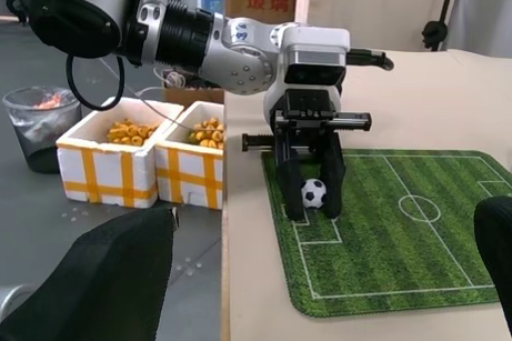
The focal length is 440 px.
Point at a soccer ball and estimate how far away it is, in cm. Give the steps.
Pixel: (312, 189)
Edges: (313, 179), (313, 208)
Apparent size = 208 - 179 = 29 px
Physical size ≈ 2.1 cm
Distance = focal length × physical size / apparent size = 440 × 2.1 / 29 = 31.9 cm
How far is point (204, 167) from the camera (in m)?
1.35
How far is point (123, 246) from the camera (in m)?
0.08
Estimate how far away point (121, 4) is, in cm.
34.2
